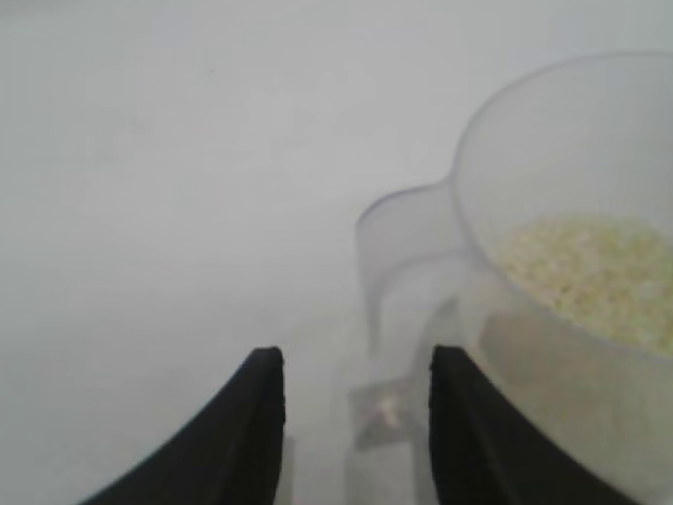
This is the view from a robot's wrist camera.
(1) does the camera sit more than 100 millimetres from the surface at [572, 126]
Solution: Yes
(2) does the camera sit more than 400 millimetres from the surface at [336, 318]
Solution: No
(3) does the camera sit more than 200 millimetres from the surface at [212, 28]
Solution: Yes
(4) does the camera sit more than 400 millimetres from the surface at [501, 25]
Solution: No
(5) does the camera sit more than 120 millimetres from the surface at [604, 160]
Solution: Yes
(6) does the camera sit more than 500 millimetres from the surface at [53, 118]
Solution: No
